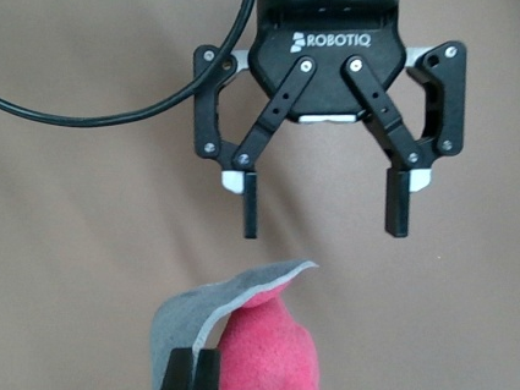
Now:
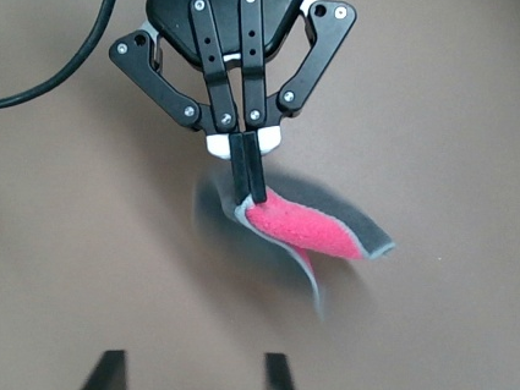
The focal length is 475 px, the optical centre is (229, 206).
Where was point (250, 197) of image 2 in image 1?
moved
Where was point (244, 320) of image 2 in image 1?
hidden
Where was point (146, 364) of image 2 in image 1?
[139, 327]
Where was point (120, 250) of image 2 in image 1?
[125, 211]
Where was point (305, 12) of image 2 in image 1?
moved
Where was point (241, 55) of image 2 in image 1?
moved
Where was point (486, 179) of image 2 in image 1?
[495, 185]
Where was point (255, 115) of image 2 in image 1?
moved
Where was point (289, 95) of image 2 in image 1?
moved
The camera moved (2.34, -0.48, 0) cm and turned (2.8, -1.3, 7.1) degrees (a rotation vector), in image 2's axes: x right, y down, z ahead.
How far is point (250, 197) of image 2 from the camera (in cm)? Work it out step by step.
Same point in image 1: it moved, so can't triangulate
Estimated depth ≈ 28.1 cm
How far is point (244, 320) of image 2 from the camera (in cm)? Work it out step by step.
Same point in image 1: hidden, so can't triangulate
Estimated depth ≈ 54.3 cm
